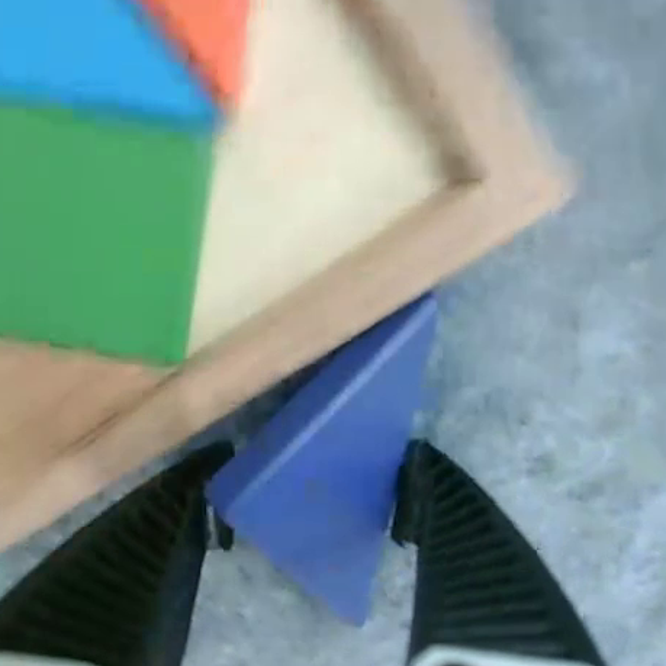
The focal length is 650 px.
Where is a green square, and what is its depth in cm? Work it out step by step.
Pixel: (79, 209)
Endpoints: (57, 345), (88, 116)
Size in pixels = sqrt((88 - 57)^2 + (345 - 116)^2) = 231 px
True size ≈ 3.1 cm
Distance from the camera = focal length * true size / size in pixels = 650 * 3.1 / 231 = 8.7 cm
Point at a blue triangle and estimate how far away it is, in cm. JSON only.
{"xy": [76, 50], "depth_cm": 7.8}
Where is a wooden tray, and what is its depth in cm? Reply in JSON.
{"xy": [382, 158], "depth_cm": 9.0}
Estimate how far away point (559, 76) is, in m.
0.088
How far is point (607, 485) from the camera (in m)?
0.112
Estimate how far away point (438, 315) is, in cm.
10.1
